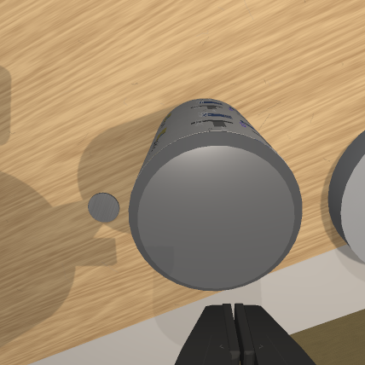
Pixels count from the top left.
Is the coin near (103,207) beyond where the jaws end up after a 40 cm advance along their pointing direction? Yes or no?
No
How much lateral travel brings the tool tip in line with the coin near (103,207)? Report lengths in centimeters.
7 cm to the left
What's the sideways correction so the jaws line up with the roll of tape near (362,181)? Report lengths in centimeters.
10 cm to the right
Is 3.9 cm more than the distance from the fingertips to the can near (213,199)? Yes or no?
No
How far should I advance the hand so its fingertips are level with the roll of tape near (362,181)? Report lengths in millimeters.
149 mm
